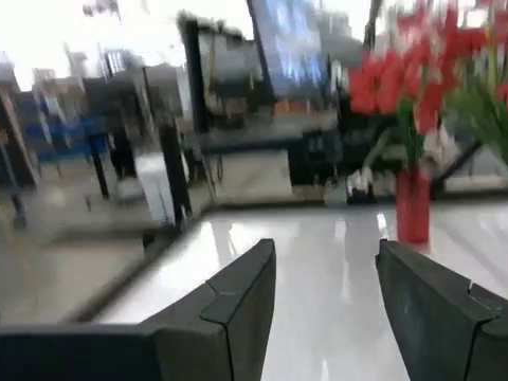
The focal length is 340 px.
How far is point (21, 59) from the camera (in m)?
3.896
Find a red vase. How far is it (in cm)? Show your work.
Position in the image: (413, 185)
Endpoints: (396, 206), (429, 206)
Apparent size = 429 - 396 = 33 px
Physical size ~ 5.0 cm
Depth = focal length * physical size / apparent size = 340 * 5.0 / 33 = 51.5 cm
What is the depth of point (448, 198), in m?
0.738
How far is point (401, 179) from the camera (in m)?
0.535
